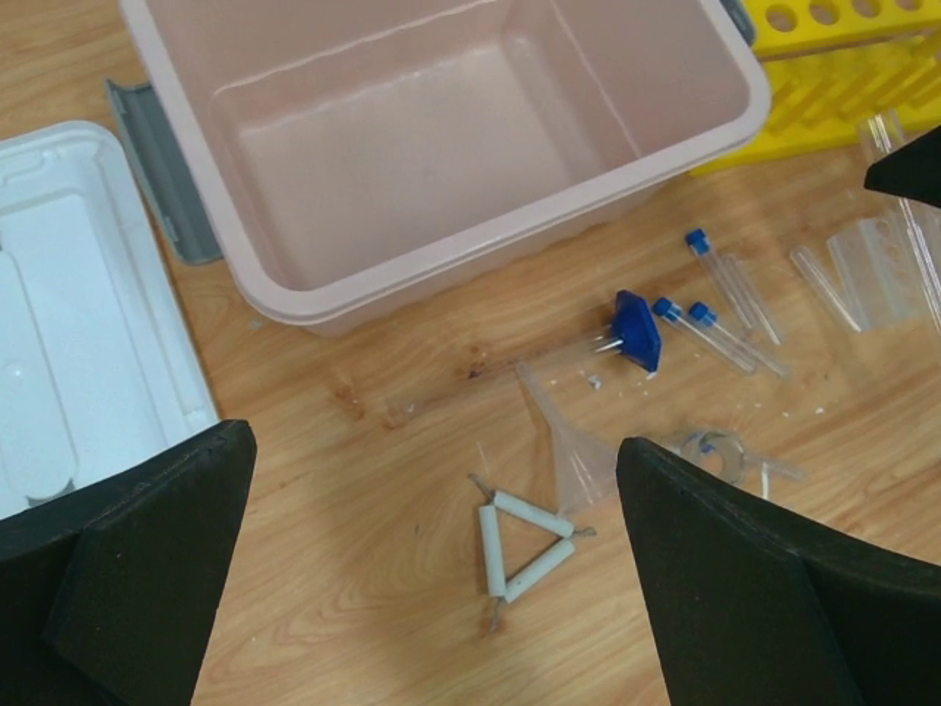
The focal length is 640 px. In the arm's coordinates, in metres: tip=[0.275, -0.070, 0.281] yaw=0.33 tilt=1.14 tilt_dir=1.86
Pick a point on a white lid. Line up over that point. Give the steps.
White lid: at (0, 375)
Spot straight below the gripper: (398, 496)
Gap right in the image ≈ -0.254 m
Gap up in the image ≈ 0.069 m
Image right, in the arm's axes = (cos(yaw), sin(yaw)) = (cos(0.33), sin(0.33)) = (0.946, 0.324)
Image up, in the arm's axes = (-sin(yaw), cos(yaw)) = (-0.324, 0.946)
Move = gap right · image right + gap up · image up = -0.254 · (0.946, 0.324) + 0.069 · (-0.324, 0.946) = (-0.263, -0.017) m
Goal = tip + move = (0.275, -0.070) + (-0.263, -0.017) = (0.012, -0.087) m
Distance to move = √((-0.263)² + (-0.017)²) = 0.264 m
Lined up before moving (within 0.02 m)? 0.264 ≥ 0.02, so no
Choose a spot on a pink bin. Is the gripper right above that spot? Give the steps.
Pink bin: at (416, 136)
Spot straight below the gripper: (398, 496)
Gap right in the image ≈ 0.005 m
Gap up in the image ≈ 0.256 m
Image right, in the arm's axes = (cos(yaw), sin(yaw)) = (cos(0.33), sin(0.33)) = (0.946, 0.324)
Image up, in the arm's axes = (-sin(yaw), cos(yaw)) = (-0.324, 0.946)
Move = gap right · image right + gap up · image up = 0.005 · (0.946, 0.324) + 0.256 · (-0.324, 0.946) = (-0.078, 0.244) m
Goal = tip + move = (0.275, -0.070) + (-0.078, 0.244) = (0.197, 0.174) m
Distance to move = √((-0.078)² + 0.244²) = 0.256 m
Lined up (within 0.02 m)? 0.256 ≥ 0.02, so no
